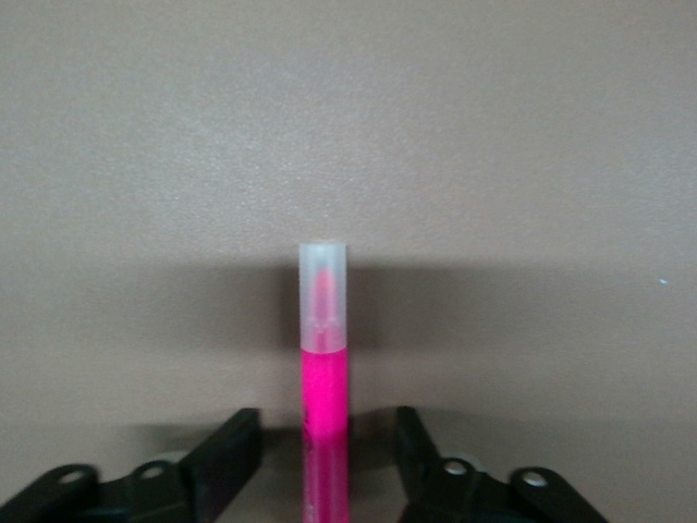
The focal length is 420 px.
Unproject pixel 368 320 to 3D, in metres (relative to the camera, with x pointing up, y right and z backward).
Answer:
(-0.018, 0.006, -0.142)

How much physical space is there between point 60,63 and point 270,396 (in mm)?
126

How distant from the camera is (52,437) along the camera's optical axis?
0.141 metres

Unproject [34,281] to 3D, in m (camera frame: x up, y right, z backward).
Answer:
(-0.005, -0.104, -0.137)

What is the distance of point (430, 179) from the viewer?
5.49 inches

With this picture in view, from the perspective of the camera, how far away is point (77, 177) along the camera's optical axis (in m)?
0.135

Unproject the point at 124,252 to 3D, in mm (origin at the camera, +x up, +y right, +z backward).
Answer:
(5, -74, -137)

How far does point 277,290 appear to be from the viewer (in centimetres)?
14.0

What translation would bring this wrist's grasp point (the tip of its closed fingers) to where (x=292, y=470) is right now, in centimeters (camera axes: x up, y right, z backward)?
(-0.8, -1.0, 1.9)

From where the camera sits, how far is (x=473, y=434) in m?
0.147

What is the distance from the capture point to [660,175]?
14.3 centimetres

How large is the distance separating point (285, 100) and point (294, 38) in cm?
2.0

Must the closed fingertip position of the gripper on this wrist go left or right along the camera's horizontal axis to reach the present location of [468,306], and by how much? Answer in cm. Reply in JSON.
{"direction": "right", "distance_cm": 5.0}

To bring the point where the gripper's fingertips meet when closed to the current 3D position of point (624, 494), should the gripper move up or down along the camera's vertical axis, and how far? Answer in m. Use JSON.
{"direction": "down", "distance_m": 0.020}

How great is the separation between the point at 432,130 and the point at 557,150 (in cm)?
4.3

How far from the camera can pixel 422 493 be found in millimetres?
98

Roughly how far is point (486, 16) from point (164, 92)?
106mm

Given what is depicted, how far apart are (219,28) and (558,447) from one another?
0.182 metres

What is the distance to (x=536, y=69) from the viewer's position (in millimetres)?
138

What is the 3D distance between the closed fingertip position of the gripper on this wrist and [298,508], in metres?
0.030

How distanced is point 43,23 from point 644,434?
0.798 ft

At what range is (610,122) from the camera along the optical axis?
14.0 cm
